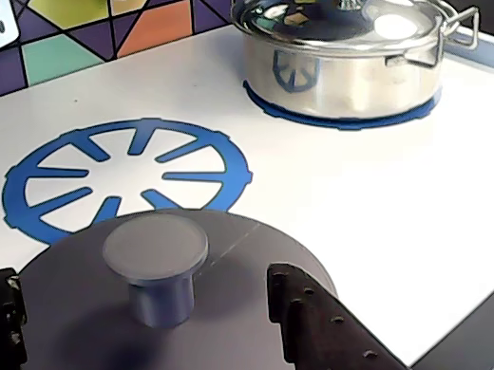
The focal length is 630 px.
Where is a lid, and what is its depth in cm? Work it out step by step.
Pixel: (340, 18)
Edge pixels: (233, 11), (449, 11)
Size in the image = 449 - 233 = 216 px
Physical size ≈ 10.2 cm
Distance = focal length × physical size / size in the image = 630 × 10.2 / 216 = 29.8 cm
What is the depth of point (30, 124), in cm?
29.3
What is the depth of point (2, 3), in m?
0.301
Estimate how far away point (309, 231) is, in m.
0.206
